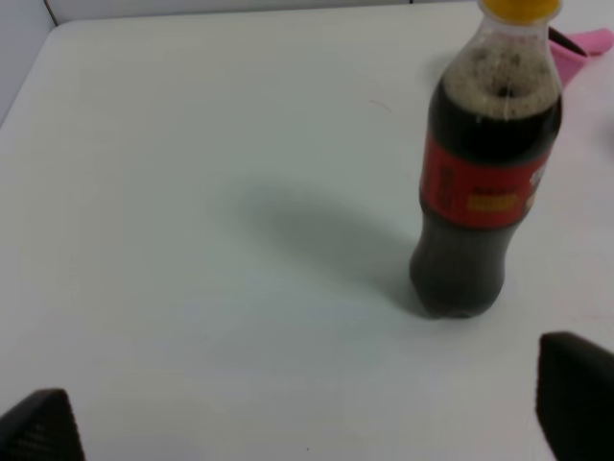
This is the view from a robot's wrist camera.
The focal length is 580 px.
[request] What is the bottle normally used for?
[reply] It is used for holding a drink.
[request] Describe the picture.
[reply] A bottle of dark liquid with a red label and a yellow cap stands on a white surface, with a pink object partly visible behind it and dark gripper tips at the lower edges.
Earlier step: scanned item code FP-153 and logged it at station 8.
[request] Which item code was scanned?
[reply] FP-153
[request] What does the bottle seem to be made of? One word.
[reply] Plastic
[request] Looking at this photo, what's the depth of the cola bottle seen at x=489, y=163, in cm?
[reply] about 27.2 cm
